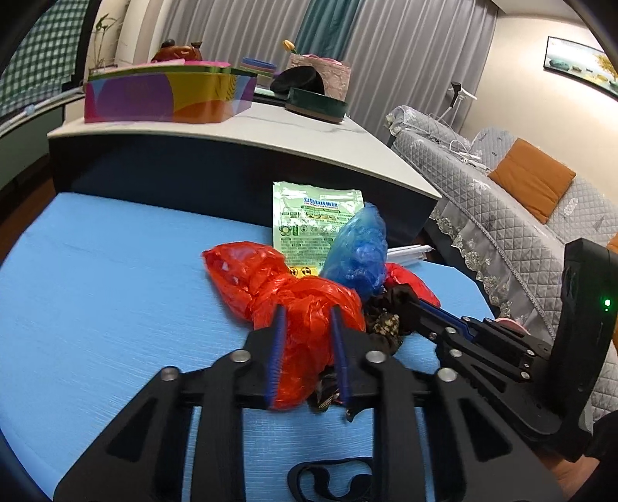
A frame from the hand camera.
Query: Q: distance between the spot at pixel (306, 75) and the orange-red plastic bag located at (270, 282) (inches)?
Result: 24.1
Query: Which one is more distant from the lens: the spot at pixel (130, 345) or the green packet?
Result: green packet
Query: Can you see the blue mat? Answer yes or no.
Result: Yes.
